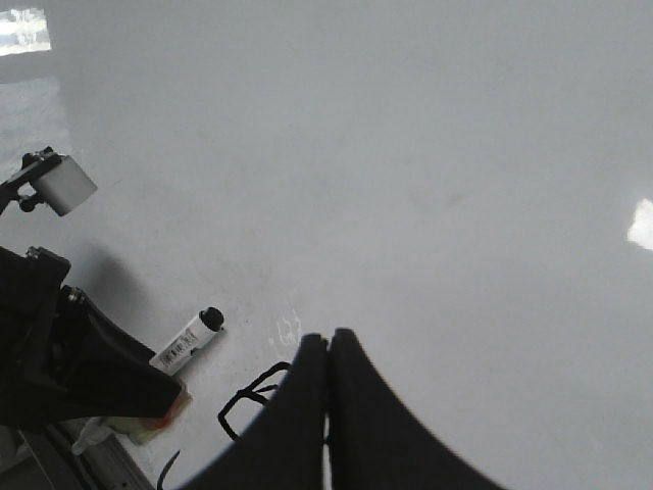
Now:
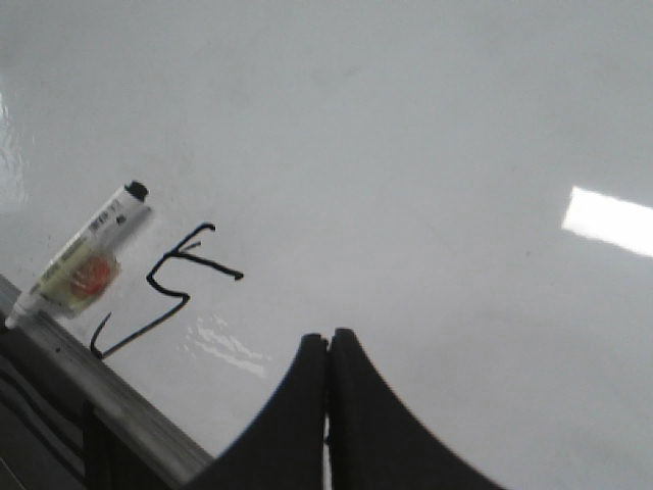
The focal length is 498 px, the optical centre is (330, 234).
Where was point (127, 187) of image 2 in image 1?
[202, 314]
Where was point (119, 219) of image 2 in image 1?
[193, 351]
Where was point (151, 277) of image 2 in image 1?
[223, 417]
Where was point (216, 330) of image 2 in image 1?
out of view
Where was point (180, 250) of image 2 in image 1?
[254, 391]
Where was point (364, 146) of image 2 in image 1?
[469, 307]
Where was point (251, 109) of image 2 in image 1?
[336, 232]
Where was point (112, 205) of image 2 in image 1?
[186, 337]
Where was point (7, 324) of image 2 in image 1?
[74, 450]
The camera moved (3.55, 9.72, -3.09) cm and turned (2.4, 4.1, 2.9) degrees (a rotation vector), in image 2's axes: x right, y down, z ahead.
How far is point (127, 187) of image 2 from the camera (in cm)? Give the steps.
Match in image 1: (202, 314)
Lens distortion: small
Without the rotation = (202, 314) rotated by (-2.4, -4.1, -2.9) degrees = (167, 345)
Parallax in y = 345 - 187 = 158 px
Pixels from centre = 345 - 234 = 111 px
Depth = (focal length * move down - pixels from centre * move ahead) / parallax = (498 * 9.72 - 111 * (-3.09)) / 158 = (4840.56 - (-342.99)) / 158 = 5183.55 / 158 = 32.8 cm
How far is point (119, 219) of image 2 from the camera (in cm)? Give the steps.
Match in image 1: (193, 351)
Lens distortion: small
Without the rotation = (193, 351) rotated by (-2.4, -4.1, -2.9) degrees = (159, 384)
Parallax in y = 384 - 219 = 165 px
Pixels from centre = 384 - 234 = 150 px
Depth = (focal length * move down - pixels from centre * move ahead) / parallax = (498 * 9.72 - 150 * (-3.09)) / 165 = (4840.56 - (-463.5)) / 165 = 5304.06 / 165 = 32.1 cm
